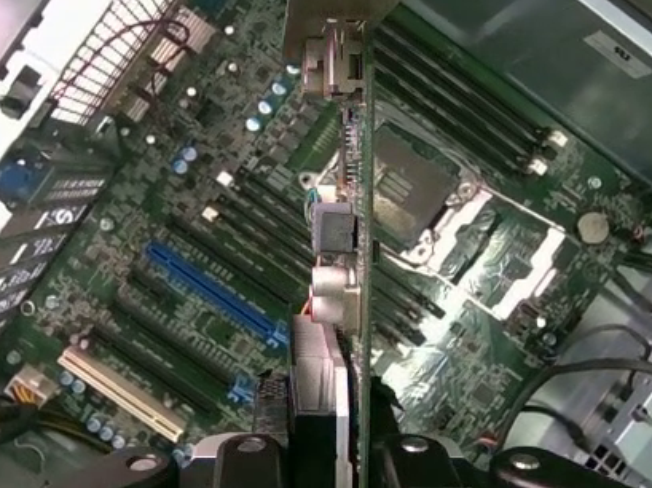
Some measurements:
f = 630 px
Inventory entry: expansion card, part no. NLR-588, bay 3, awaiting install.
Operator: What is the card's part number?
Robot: The part number is NLR-588.
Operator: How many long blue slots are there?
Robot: There is one long blue slot.
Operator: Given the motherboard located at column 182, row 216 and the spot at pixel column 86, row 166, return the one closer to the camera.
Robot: The spot at pixel column 86, row 166.
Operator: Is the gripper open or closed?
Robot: Closed on something
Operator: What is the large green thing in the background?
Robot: A computer motherboard
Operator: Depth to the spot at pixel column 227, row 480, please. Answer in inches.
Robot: 4 in.
